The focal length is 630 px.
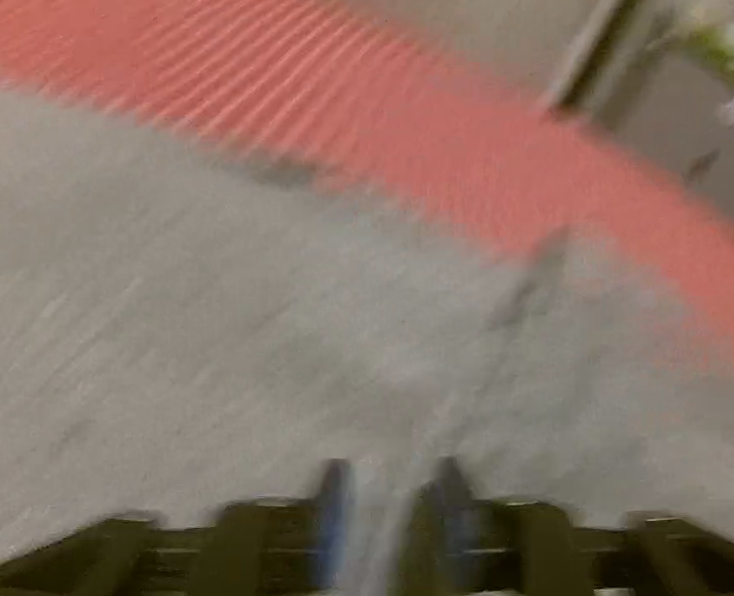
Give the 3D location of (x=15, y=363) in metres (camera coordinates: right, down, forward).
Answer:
(-0.101, 0.018, 0.157)

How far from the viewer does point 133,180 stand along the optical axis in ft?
0.736

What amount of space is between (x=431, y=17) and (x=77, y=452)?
193.9 centimetres

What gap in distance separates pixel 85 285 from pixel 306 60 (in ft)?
0.724

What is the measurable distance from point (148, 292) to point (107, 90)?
5.00 inches

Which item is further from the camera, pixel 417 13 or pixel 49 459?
pixel 417 13

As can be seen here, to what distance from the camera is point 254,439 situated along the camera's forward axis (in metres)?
0.169

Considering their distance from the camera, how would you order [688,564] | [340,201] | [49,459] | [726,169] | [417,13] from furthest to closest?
[417,13] > [726,169] > [340,201] > [49,459] > [688,564]

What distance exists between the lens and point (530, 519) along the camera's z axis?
0.320 feet

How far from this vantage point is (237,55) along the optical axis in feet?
1.069

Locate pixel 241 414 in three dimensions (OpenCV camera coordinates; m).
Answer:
(-0.036, 0.033, 0.174)

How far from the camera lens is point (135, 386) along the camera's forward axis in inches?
6.63

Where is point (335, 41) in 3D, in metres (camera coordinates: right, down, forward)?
(-0.022, -0.168, 0.383)

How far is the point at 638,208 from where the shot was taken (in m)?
0.396

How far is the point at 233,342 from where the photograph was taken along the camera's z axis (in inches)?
7.52

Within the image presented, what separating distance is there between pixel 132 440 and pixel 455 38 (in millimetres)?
1925

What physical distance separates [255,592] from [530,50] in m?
1.969

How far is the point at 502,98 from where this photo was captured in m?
0.423

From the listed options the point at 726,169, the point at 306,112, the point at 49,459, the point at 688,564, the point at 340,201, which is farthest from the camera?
the point at 726,169

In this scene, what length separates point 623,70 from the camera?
4.762 ft

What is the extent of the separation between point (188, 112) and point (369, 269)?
0.400 ft

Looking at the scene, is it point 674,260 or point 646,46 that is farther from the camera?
point 646,46
